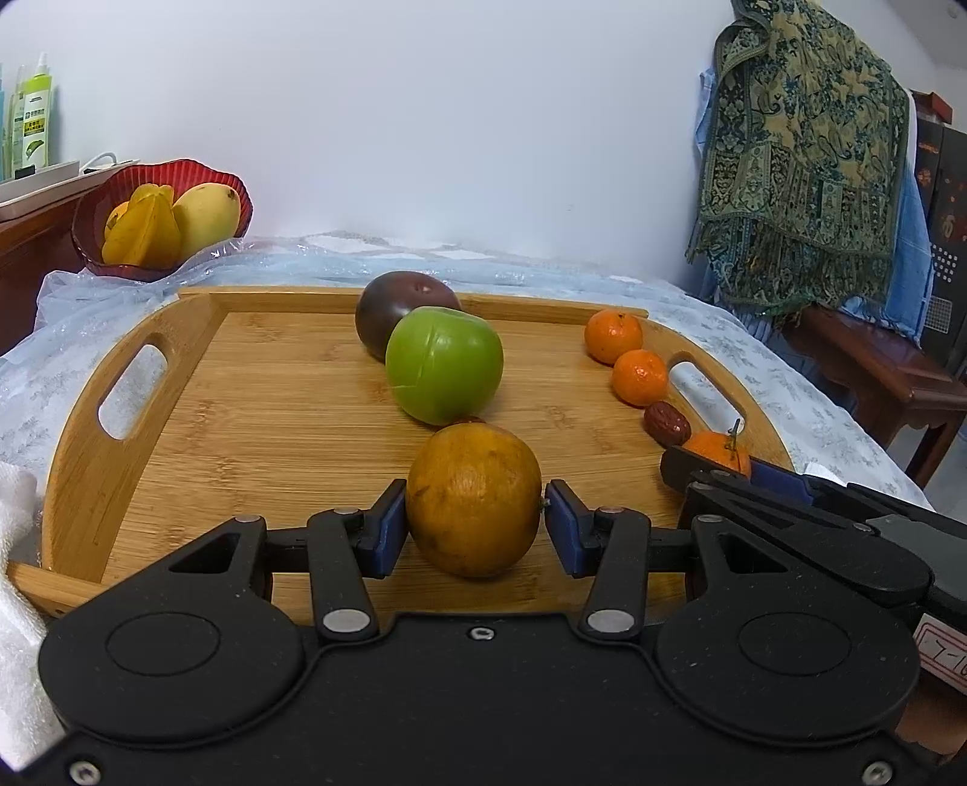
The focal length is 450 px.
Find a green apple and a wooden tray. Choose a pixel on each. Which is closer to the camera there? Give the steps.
Green apple: pixel (445, 363), depth ≈ 20.0 cm
Wooden tray: pixel (139, 436), depth ≈ 17.1 cm
Depths: 17.1 < 20.0
Closer: wooden tray
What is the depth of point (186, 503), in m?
0.157
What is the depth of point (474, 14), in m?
0.492
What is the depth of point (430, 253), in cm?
58.6
